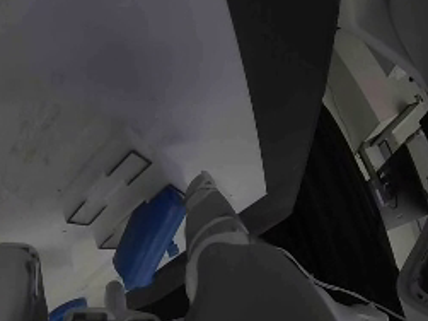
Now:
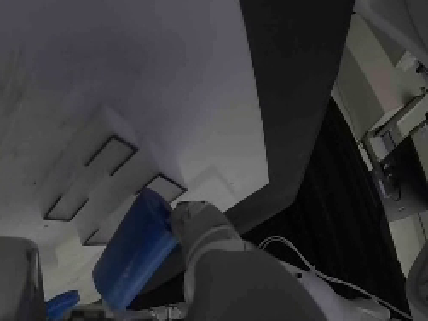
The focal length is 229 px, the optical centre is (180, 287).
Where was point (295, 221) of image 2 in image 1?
[295, 232]
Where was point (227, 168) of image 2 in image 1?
[228, 180]
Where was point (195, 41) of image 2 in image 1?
[201, 70]
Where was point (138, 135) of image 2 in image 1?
[152, 150]
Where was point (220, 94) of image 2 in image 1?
[222, 114]
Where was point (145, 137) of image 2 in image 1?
[158, 151]
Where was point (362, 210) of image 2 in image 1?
[359, 219]
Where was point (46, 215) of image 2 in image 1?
[69, 219]
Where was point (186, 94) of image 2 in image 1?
[193, 115]
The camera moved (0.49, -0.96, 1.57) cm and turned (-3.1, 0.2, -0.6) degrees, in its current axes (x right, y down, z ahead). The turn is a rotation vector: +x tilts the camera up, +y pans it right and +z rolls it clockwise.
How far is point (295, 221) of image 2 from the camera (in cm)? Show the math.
Same point in image 1: (295, 232)
Lens distortion: too large to triangulate
Estimated depth: about 120.1 cm
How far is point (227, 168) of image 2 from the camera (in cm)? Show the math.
Same point in image 1: (228, 180)
Lens distortion: too large to triangulate
Estimated depth: about 20.1 cm
